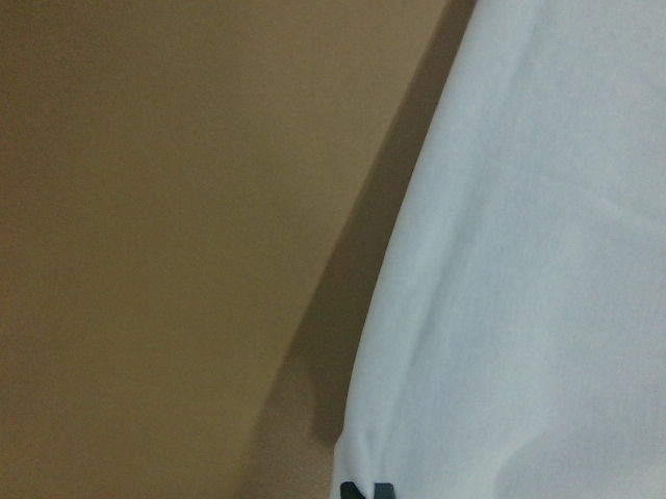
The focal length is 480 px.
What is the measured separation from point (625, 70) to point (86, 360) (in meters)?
0.235

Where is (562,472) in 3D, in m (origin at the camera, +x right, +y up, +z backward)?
(0.092, -0.088, -0.193)

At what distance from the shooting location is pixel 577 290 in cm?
19.7

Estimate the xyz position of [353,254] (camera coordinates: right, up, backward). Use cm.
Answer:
(0.7, -0.1, -18.2)

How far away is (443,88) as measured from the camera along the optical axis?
0.181 metres

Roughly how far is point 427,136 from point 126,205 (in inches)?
4.44

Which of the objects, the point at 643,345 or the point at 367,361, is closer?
the point at 367,361

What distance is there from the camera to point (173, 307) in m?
0.177

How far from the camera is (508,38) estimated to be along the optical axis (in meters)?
0.185

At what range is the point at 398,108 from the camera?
18.0 cm

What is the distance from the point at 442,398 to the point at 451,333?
0.024 m

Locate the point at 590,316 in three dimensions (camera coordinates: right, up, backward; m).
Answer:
(0.105, -0.026, -0.198)

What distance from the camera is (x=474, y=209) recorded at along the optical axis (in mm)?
187

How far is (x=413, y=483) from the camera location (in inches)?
6.82

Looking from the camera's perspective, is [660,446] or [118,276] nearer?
[118,276]

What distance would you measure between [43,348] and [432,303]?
0.143m

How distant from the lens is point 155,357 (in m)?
0.178

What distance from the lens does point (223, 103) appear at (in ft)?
0.571

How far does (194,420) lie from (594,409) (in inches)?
6.28

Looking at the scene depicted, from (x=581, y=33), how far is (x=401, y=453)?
0.572 ft

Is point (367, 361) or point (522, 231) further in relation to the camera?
point (522, 231)
